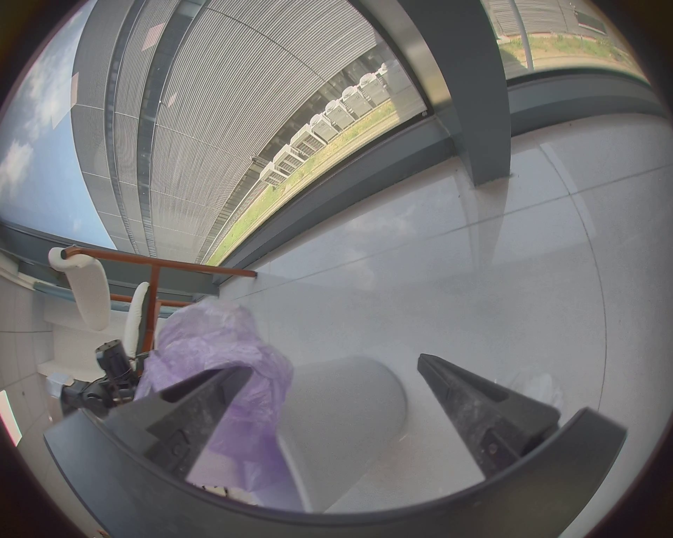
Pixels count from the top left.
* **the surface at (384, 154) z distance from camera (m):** 0.305
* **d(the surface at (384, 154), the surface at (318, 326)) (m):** 0.395
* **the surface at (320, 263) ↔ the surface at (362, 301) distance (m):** 0.158
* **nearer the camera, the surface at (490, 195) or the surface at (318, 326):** surface at (490, 195)
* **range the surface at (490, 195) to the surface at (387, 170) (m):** 0.184
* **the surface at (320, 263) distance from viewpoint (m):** 0.457
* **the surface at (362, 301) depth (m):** 0.356
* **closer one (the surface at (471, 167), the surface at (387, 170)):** surface at (471, 167)
